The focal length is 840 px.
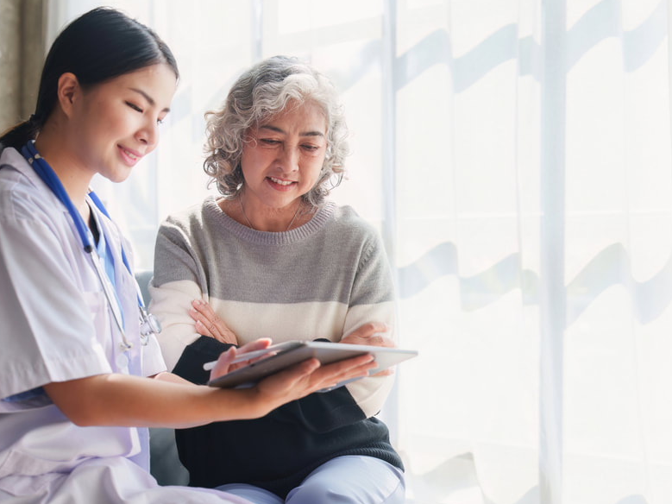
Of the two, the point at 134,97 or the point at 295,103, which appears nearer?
the point at 134,97

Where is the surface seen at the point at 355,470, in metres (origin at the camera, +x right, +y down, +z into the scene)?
(0.04, 0.42, 1.60)

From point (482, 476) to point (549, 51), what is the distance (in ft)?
3.62

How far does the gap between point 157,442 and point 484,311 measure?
908 mm

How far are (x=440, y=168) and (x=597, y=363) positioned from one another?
0.67 m

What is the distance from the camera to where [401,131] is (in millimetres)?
2386

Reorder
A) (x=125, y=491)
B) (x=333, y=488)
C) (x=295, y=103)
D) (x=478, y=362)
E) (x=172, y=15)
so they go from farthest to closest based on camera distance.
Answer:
(x=172, y=15) → (x=478, y=362) → (x=295, y=103) → (x=333, y=488) → (x=125, y=491)

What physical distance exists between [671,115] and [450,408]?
938mm

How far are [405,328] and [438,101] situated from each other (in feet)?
2.09

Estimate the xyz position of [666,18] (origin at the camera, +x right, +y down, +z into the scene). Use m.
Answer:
(0.75, -0.53, 1.96)

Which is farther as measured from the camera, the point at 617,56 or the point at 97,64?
the point at 617,56

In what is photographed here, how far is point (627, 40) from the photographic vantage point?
6.59 ft

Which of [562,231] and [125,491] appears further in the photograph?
[562,231]

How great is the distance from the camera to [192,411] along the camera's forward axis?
3.78 ft

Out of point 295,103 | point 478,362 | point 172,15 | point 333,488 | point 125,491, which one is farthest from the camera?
point 172,15

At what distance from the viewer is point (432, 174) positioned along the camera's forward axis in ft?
7.70

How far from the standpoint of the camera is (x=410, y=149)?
239 centimetres

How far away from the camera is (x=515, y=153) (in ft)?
7.08

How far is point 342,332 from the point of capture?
1809 mm

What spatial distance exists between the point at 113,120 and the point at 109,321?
1.04 feet

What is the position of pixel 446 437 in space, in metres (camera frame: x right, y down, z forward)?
(0.30, 0.51, 2.31)

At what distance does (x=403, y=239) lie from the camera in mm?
2398

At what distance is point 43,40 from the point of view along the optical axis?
12.4 feet
